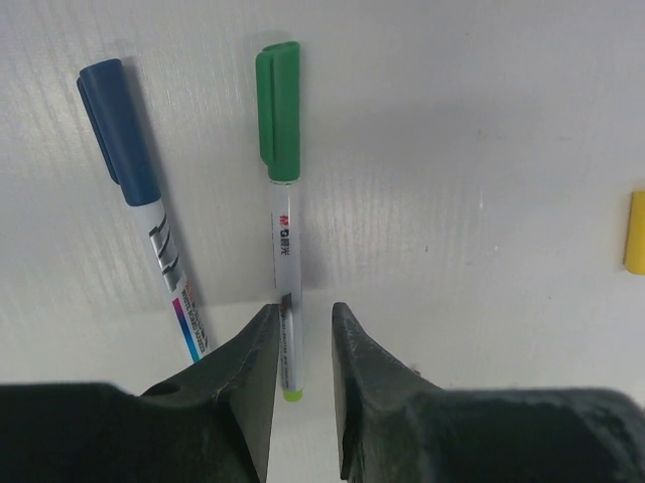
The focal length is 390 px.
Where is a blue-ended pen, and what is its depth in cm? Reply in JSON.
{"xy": [102, 83], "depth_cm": 10.7}
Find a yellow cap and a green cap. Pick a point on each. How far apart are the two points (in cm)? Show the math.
Yellow cap: at (292, 396), depth ≈ 17.3 cm
Green cap: at (278, 60), depth ≈ 11.2 cm
Gap across the image ≈ 12.0 cm
Depth gap = 17.3 − 11.2 = 6.1 cm
Straight-line distance = √(gap across the image² + depth gap²) = √(12.0² + 6.1²) = 13.5 cm
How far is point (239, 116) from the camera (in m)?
0.13
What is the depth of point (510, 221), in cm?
16.5
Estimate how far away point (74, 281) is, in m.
0.14
